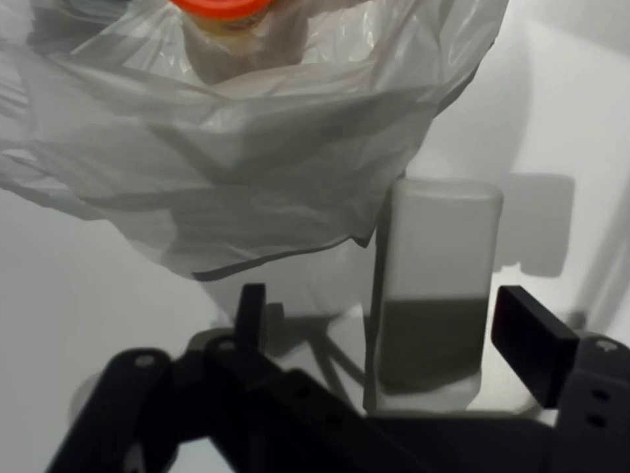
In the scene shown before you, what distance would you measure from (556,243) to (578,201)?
1.8 centimetres

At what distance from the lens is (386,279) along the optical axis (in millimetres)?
156

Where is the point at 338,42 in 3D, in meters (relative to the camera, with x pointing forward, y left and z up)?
(0.197, -0.009, 0.079)

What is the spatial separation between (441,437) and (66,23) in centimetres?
22.4

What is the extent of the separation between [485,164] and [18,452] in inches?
11.65

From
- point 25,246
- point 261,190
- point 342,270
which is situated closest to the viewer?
point 261,190

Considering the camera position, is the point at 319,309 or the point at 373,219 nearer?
the point at 373,219

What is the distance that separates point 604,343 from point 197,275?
16.8cm

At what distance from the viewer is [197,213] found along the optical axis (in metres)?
0.179

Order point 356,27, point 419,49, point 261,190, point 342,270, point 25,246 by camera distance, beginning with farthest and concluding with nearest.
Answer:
point 25,246
point 342,270
point 356,27
point 261,190
point 419,49

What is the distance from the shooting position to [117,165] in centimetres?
15.6

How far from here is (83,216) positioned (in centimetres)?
23.6

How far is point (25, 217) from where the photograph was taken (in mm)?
244

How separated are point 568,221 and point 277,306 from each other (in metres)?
0.128

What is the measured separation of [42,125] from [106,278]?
11.3 cm

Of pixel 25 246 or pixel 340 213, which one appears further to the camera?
pixel 25 246

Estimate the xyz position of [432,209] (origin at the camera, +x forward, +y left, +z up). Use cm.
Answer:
(15.0, -3.6, 0.8)

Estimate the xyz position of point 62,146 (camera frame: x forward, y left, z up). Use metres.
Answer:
(0.148, 0.079, 0.028)

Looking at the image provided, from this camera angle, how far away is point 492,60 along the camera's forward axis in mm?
193

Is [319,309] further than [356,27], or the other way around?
[319,309]

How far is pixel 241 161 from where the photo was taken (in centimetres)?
15.5

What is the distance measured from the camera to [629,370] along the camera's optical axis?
0.113 m

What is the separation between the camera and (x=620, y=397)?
95mm
